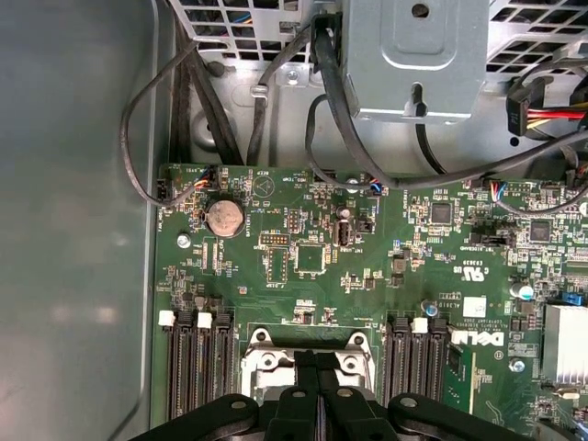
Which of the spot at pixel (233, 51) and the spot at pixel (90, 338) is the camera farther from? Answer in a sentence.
Of the pair the spot at pixel (233, 51) and the spot at pixel (90, 338), the one farther out is the spot at pixel (233, 51).
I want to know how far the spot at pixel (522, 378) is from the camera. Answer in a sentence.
The camera is separated from the spot at pixel (522, 378) by 209 millimeters.
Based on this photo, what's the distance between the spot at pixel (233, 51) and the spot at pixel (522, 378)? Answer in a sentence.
The spot at pixel (522, 378) lies at a distance from the spot at pixel (233, 51) of about 250 millimeters.
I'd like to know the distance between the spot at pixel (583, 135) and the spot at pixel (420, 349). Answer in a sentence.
The distance separating the spot at pixel (583, 135) and the spot at pixel (420, 349) is roughly 141 millimeters.
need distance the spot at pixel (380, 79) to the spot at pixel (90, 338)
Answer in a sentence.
The distance from the spot at pixel (380, 79) to the spot at pixel (90, 338) is 152 millimeters.
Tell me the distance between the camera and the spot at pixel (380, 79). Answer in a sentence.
Seen from the camera, the spot at pixel (380, 79) lies at a depth of 125 millimeters.
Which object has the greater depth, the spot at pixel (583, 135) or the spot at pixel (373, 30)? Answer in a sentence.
Measured from the camera, the farther of the spot at pixel (583, 135) and the spot at pixel (373, 30) is the spot at pixel (583, 135).
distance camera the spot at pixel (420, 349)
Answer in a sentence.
Looking through the camera, the spot at pixel (420, 349) is about 204 millimeters away.
